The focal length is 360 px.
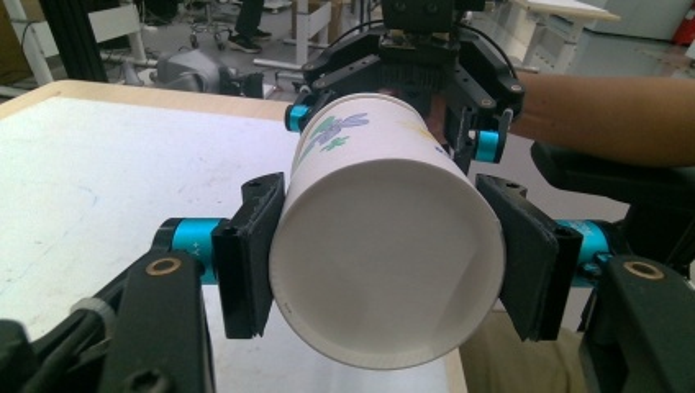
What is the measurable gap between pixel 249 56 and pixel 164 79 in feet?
3.581

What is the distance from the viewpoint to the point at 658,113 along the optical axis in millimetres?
310

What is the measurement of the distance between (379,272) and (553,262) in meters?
0.036

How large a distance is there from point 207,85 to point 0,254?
5.651 ft

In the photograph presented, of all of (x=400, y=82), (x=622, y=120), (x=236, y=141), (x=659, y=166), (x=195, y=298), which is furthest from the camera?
(x=236, y=141)

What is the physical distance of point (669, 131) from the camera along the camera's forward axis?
31.2cm

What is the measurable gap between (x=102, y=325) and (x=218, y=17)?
13.428 feet

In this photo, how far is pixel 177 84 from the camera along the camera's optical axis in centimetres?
173.0

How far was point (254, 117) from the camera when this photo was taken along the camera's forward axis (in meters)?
0.520

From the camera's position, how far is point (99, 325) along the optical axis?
0.208 feet

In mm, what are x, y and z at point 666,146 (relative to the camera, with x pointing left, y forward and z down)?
(-289, 320, -45)

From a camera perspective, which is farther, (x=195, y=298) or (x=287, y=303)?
(x=287, y=303)

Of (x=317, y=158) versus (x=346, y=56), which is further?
(x=346, y=56)

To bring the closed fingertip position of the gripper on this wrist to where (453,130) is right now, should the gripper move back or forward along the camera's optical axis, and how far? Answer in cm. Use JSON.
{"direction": "forward", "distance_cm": 9.6}

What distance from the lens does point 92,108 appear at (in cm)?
47.2

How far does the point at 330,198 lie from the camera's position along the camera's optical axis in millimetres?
77

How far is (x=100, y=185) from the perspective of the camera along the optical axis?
0.343 meters

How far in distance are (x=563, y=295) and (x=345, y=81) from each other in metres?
0.168

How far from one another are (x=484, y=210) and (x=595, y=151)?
0.342 metres

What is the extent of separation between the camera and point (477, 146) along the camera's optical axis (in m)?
0.170

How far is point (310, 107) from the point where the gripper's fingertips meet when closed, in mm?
109

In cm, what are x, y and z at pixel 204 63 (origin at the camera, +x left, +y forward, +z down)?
(74.6, 184.1, -69.5)

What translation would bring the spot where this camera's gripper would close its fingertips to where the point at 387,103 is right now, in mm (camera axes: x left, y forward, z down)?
(-6, 22, -43)

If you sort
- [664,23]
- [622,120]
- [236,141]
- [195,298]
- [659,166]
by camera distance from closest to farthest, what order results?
[195,298], [622,120], [659,166], [236,141], [664,23]

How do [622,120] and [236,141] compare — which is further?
[236,141]

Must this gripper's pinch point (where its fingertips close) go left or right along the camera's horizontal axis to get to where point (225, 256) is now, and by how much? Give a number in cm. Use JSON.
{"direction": "left", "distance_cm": 3.5}

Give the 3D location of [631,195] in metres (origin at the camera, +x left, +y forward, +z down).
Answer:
(-0.284, 0.352, -0.001)
